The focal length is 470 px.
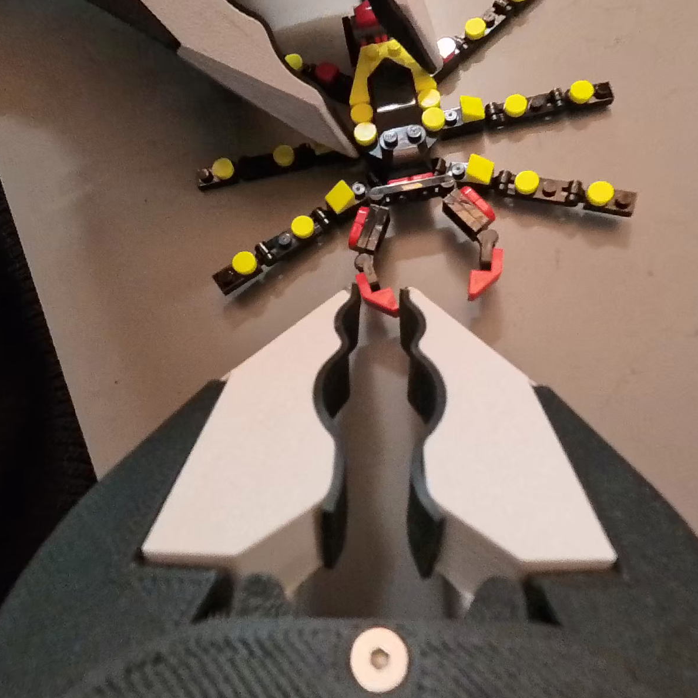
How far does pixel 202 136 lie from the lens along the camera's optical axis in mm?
196

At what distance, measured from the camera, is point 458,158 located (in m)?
0.175

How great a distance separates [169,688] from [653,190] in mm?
191

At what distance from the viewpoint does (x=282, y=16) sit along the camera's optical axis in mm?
203

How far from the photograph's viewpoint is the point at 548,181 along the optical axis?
0.520 feet

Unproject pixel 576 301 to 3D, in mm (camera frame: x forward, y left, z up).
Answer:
(157, -79, 17)

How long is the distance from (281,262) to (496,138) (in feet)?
0.311

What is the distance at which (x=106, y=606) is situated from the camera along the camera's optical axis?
6.2cm

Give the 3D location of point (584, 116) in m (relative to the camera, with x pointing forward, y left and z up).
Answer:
(0.170, -0.090, 0.089)

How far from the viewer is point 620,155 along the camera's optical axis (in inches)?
6.49

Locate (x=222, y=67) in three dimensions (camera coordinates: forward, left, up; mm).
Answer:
(145, 38, 87)

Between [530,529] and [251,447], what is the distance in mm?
46

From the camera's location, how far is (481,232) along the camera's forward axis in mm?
151

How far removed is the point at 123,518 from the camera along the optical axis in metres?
0.072

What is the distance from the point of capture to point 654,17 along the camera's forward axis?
17.4 centimetres

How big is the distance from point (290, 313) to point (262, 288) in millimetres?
15
